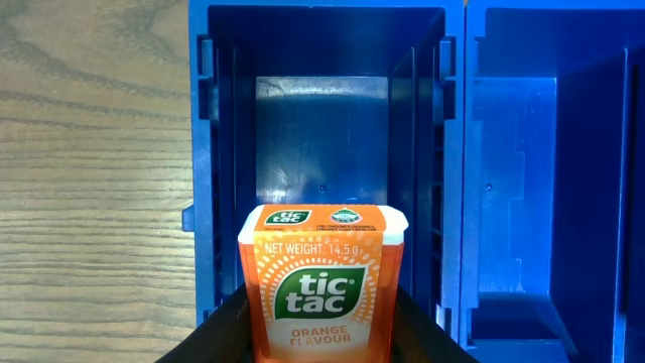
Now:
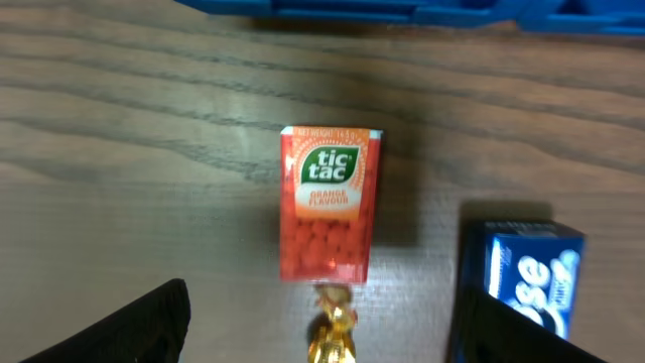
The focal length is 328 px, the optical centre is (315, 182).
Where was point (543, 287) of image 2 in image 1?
out of view
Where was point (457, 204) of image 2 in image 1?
out of view
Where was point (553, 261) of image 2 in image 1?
out of view
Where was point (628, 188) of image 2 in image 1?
out of view
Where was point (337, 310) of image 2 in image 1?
out of view
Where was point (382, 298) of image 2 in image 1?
out of view
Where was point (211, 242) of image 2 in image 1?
out of view
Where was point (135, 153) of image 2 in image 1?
out of view
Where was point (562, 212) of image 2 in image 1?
out of view
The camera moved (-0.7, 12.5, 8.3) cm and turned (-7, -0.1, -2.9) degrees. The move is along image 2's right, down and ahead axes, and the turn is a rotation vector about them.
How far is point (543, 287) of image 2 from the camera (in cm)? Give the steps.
Same point in image 1: out of view, so can't triangulate
Depth: about 12.5 cm
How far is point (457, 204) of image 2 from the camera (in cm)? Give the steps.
Same point in image 1: out of view, so can't triangulate
Depth: about 14.3 cm
